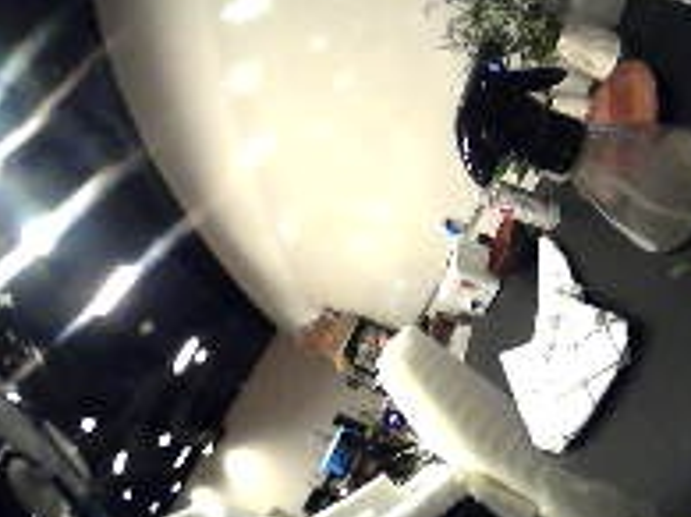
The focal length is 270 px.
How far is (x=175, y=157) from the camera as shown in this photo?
245.4 cm

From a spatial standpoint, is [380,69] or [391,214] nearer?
[380,69]

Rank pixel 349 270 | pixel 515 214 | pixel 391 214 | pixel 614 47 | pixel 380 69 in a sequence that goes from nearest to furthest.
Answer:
1. pixel 614 47
2. pixel 515 214
3. pixel 380 69
4. pixel 391 214
5. pixel 349 270

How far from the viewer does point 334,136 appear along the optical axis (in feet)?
3.422

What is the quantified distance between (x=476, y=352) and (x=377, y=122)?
2.915ft

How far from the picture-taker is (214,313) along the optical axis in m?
4.503

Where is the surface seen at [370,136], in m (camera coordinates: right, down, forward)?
(0.088, -0.464, 0.955)

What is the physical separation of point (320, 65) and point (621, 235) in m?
0.991

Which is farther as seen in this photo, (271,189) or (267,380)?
(267,380)

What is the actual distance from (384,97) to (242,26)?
671 mm

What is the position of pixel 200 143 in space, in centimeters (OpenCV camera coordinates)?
(-126.9, -89.9, 202.2)

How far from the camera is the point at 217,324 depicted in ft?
15.171

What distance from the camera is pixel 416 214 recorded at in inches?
46.40

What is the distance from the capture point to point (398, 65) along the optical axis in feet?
2.210

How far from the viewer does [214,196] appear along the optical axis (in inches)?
101.55

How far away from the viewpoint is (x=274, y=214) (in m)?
1.826

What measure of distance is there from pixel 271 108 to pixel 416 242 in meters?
0.958

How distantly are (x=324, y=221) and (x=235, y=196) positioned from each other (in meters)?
1.212

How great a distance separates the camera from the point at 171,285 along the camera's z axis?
11.891 ft

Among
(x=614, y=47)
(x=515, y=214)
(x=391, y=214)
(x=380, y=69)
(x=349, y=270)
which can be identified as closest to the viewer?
(x=614, y=47)

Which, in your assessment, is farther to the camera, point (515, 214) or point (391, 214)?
point (391, 214)

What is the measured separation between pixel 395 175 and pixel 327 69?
0.500m

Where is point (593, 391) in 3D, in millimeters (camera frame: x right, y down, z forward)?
(267, 176, 219)
